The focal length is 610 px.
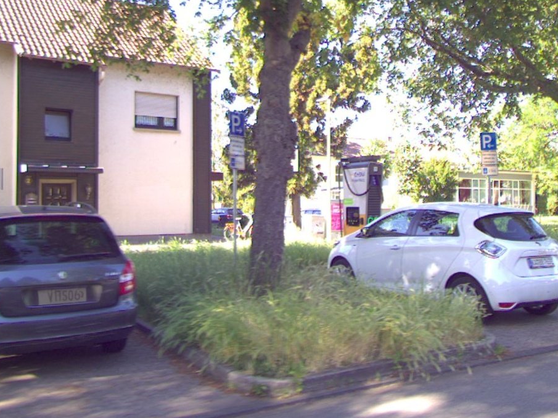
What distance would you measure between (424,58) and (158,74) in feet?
34.4

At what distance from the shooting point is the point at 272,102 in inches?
329

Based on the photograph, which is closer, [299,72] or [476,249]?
[476,249]

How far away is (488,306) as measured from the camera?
890cm

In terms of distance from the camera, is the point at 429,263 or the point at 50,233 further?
the point at 429,263

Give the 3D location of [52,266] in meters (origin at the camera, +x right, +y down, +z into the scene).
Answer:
(-2.00, 0.49, 5.37)

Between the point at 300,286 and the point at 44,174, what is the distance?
585 inches

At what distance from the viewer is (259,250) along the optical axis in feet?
26.6

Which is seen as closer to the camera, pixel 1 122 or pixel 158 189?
pixel 1 122

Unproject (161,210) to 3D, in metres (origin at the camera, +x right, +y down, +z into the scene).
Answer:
(-4.49, 0.07, 23.23)

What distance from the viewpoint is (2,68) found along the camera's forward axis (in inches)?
785

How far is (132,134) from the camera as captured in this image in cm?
2252

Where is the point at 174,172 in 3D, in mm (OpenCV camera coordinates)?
(-4046, -1383, 23517)

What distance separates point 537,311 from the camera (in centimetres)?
868

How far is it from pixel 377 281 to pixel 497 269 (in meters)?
1.52

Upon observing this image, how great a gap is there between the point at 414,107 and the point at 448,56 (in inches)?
152

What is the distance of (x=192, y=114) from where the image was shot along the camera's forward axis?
2393 centimetres

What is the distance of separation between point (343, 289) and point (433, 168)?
154 feet

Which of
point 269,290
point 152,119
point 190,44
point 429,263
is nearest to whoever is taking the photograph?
point 269,290

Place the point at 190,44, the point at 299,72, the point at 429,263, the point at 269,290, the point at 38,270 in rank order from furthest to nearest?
the point at 299,72 → the point at 190,44 → the point at 429,263 → the point at 269,290 → the point at 38,270

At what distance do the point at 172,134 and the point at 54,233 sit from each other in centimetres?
1829

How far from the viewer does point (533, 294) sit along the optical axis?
7901mm

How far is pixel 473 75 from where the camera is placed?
15.7 meters
